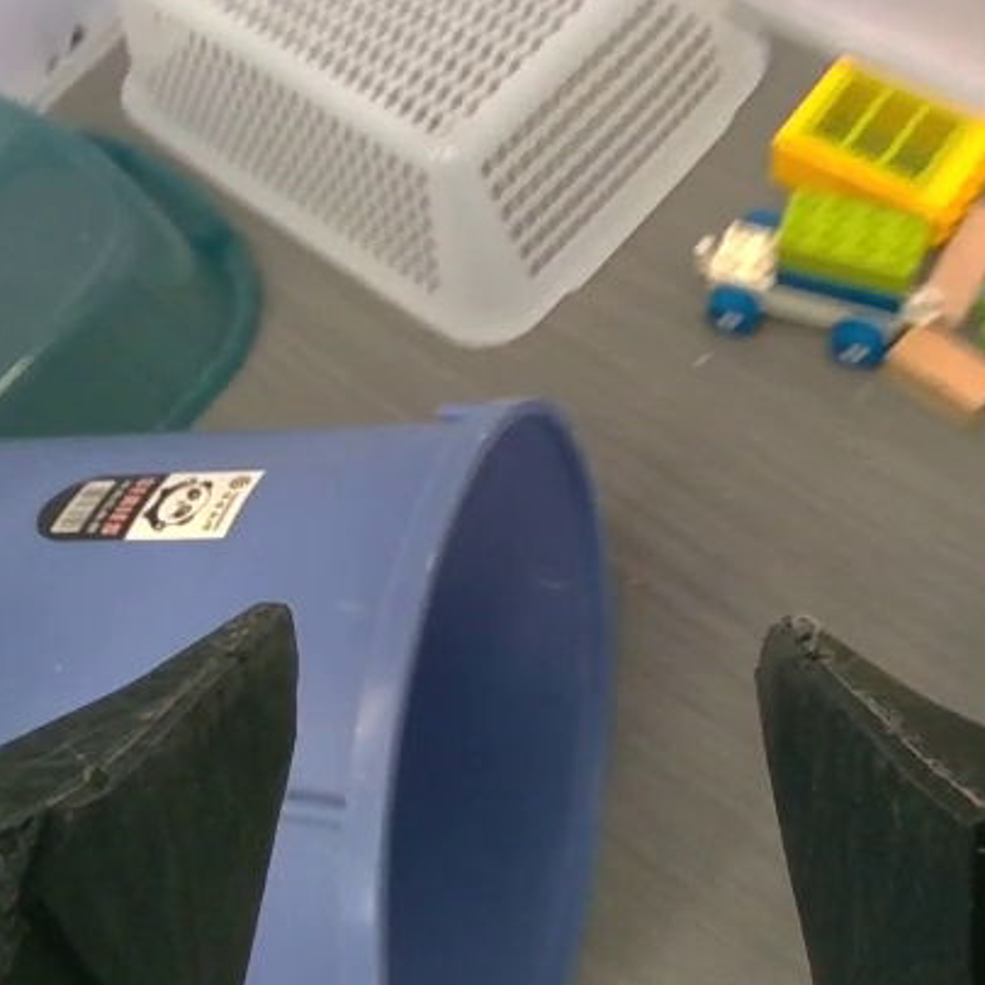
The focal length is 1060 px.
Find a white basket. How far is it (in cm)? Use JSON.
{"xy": [448, 83], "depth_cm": 50.2}
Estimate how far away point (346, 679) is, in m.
0.251
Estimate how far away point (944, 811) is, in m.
0.082
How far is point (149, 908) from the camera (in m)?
0.093
